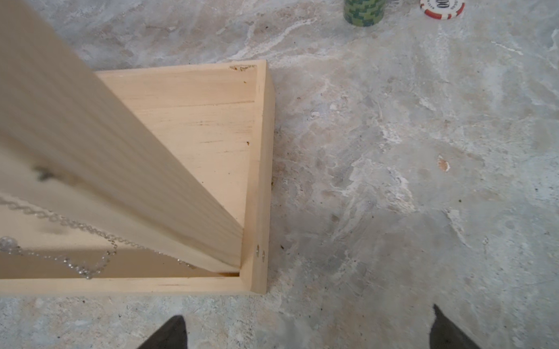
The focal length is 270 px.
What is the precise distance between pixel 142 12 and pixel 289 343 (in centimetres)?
34.5

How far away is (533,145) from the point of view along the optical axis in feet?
0.588

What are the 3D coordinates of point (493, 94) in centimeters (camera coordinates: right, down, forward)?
(17.2, -6.0, 20.1)

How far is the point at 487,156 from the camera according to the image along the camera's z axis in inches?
7.18

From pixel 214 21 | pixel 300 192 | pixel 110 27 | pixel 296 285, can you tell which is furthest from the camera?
pixel 110 27

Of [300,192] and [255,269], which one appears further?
[300,192]

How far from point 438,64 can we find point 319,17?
0.123 meters

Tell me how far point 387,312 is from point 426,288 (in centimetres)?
2.8

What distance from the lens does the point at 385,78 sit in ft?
0.743

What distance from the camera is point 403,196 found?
0.183m

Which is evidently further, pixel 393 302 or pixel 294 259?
pixel 294 259

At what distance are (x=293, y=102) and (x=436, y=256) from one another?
0.154 m

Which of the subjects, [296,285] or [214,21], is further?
[214,21]

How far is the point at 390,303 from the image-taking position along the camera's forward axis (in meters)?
0.160

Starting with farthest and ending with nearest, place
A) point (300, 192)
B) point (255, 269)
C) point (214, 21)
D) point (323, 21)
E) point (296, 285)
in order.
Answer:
point (214, 21) > point (323, 21) > point (300, 192) > point (296, 285) > point (255, 269)

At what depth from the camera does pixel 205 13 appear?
0.301 meters

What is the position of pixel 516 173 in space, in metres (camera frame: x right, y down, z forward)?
(0.166, 0.000, 0.174)

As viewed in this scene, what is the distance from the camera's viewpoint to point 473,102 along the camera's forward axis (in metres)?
0.202

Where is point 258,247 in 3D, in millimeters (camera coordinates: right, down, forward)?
(-11, 40, 160)

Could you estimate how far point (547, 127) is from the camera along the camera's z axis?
0.182 meters

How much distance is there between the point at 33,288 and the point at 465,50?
349 millimetres

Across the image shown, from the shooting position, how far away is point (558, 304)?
0.143 meters

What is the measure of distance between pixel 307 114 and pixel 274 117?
2.8cm
